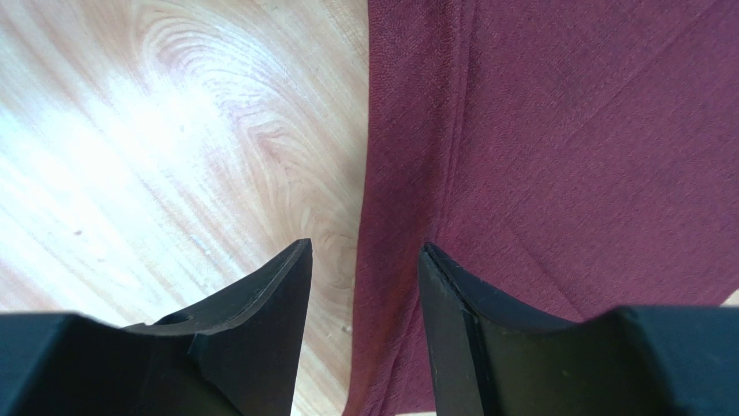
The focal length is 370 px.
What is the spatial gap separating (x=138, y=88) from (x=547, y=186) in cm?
19.9

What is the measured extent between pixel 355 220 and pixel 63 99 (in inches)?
5.33

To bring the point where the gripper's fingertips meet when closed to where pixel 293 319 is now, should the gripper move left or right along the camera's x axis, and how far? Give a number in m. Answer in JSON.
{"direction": "left", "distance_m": 0.022}

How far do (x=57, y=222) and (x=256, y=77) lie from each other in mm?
110

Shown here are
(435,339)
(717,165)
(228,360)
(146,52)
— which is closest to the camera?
(228,360)

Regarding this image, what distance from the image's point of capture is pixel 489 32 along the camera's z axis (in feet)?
0.558

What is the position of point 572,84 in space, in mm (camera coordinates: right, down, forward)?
(102, -60, 180)

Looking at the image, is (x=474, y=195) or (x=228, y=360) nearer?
(x=228, y=360)

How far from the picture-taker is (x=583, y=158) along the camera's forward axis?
7.56 inches

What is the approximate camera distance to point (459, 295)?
0.296 ft

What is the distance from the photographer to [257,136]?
0.168 meters

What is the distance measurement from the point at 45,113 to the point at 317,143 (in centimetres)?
11.4

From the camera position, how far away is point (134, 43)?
0.153 m

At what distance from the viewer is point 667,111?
19.2cm

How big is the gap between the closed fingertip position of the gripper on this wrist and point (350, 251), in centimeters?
3.8

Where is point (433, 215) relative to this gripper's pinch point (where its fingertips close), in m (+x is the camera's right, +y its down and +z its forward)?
(0.035, -0.013, 0.036)

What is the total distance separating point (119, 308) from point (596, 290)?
25.4cm

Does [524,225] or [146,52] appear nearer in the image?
[146,52]

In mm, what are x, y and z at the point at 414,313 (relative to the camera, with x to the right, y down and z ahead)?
(26, 56, 196)

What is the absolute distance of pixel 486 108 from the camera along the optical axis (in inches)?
7.00

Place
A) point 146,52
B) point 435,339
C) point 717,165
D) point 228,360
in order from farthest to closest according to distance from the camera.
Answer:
point 717,165
point 146,52
point 435,339
point 228,360

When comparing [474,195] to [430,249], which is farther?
[474,195]

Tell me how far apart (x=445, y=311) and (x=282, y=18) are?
13.7 centimetres

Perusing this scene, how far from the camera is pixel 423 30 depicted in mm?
166

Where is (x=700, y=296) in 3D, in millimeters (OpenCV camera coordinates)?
(202, 54, 222)

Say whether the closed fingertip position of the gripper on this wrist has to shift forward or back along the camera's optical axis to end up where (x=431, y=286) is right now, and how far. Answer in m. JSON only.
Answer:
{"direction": "back", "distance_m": 0.032}

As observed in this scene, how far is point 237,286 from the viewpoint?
97 millimetres
